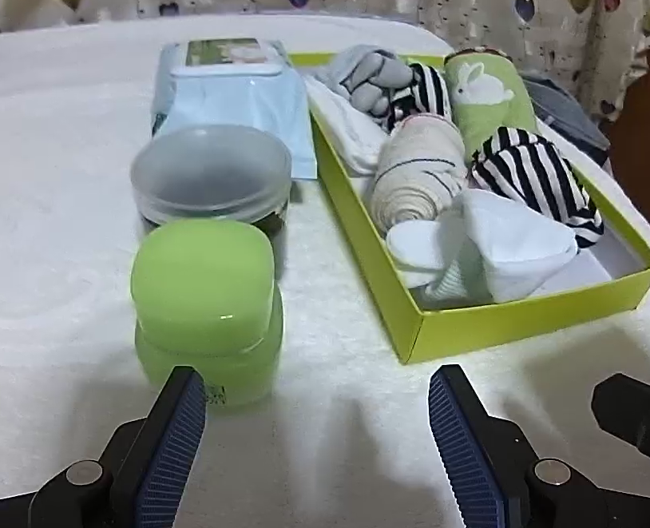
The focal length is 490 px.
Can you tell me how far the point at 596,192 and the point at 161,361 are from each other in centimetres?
25.5

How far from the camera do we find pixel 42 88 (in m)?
0.383

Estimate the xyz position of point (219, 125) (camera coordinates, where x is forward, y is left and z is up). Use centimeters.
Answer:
(22.3, 5.0, 6.5)

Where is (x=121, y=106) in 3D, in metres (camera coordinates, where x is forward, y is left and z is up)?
(0.359, 0.164, 0.126)

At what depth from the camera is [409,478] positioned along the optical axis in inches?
6.64

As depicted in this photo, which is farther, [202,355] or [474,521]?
[202,355]

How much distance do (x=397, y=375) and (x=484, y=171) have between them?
0.115 metres

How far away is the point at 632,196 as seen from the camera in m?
0.975

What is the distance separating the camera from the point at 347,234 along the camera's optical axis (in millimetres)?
252

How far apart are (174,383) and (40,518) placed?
0.049 m

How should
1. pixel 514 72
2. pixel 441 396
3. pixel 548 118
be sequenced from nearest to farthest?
pixel 441 396
pixel 514 72
pixel 548 118

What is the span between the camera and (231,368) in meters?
0.158

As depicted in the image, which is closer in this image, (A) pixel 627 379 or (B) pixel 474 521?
(B) pixel 474 521

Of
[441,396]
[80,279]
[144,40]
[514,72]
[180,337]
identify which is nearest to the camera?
[441,396]

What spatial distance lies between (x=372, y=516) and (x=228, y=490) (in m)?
0.051

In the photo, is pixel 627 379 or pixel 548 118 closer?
pixel 627 379

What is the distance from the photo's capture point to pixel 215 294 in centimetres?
14.9

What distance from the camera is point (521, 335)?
0.216m

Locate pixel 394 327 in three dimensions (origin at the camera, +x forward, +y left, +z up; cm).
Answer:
(21.0, -3.0, -2.8)

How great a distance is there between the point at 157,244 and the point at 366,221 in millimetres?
100

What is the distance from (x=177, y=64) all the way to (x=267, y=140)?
0.096 meters

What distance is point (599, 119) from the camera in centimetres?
94.6

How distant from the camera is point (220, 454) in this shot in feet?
0.556
